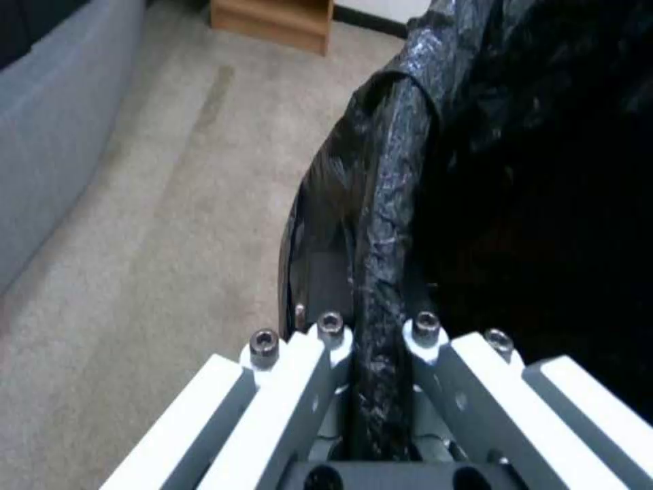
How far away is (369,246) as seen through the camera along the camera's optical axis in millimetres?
94

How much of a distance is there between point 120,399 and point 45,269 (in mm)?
218

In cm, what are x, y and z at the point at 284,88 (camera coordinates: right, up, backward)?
(-12.2, 34.2, -97.3)

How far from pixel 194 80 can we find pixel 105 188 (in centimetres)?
38.0

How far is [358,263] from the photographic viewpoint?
96mm

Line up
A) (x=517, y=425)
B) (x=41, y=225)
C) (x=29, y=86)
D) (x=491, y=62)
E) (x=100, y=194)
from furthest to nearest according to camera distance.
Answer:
(x=100, y=194) > (x=41, y=225) > (x=29, y=86) > (x=491, y=62) > (x=517, y=425)

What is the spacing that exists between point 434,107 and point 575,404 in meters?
0.07

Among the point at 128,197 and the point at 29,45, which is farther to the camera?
the point at 128,197

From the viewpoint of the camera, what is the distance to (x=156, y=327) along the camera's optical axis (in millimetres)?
486

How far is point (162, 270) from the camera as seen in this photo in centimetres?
54.3

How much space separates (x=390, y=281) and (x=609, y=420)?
49mm

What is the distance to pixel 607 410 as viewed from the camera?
0.06 m

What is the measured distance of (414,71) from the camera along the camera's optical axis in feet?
0.35

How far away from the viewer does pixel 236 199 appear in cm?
67.1

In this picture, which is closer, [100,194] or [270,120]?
[100,194]

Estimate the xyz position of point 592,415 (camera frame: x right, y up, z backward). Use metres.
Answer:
(0.051, -0.024, -0.063)

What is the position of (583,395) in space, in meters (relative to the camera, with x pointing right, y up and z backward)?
(0.052, -0.023, -0.067)

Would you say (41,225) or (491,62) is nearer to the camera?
(491,62)

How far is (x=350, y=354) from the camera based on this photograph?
0.288ft

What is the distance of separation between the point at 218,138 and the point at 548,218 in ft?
2.33

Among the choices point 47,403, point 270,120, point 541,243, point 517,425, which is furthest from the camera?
point 270,120

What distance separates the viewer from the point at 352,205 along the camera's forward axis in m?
0.12

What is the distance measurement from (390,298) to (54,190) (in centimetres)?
63.0
